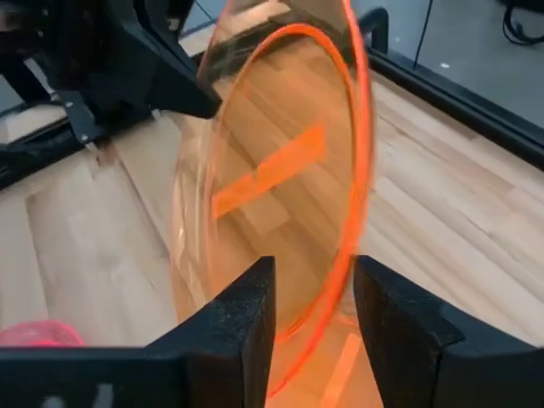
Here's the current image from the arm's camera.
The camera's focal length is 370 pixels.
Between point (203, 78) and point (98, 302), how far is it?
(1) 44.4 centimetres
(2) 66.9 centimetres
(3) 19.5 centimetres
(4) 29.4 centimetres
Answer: (4) 29.4 centimetres
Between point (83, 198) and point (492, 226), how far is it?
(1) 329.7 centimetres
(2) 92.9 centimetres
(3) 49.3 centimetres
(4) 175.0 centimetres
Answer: (3) 49.3 centimetres
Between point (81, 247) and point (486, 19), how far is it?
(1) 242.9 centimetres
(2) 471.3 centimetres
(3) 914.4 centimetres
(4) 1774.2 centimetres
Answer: (1) 242.9 centimetres
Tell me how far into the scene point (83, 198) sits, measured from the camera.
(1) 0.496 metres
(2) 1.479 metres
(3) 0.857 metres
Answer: (1) 0.496 metres
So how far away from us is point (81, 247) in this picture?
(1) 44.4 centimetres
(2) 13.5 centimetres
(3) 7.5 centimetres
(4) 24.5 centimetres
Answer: (1) 44.4 centimetres
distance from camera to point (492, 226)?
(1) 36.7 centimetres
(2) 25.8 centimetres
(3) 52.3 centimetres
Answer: (1) 36.7 centimetres
